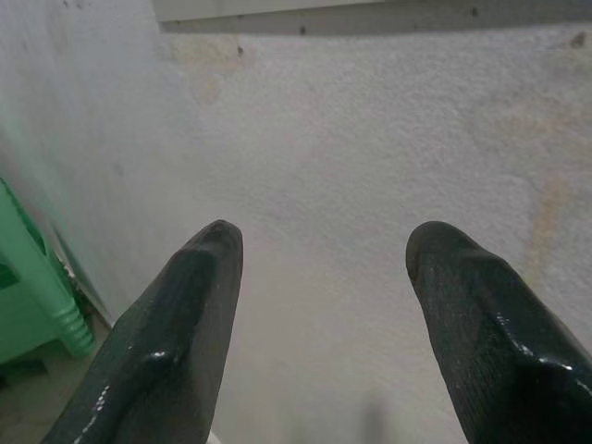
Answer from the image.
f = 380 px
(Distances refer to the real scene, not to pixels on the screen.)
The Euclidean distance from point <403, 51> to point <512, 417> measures 127 mm.
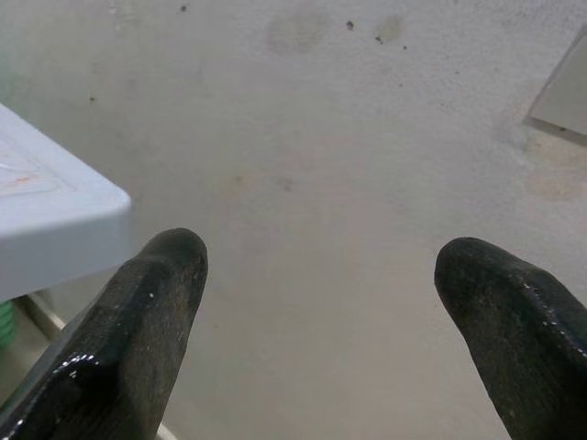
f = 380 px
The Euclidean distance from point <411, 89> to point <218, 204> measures 292 mm.
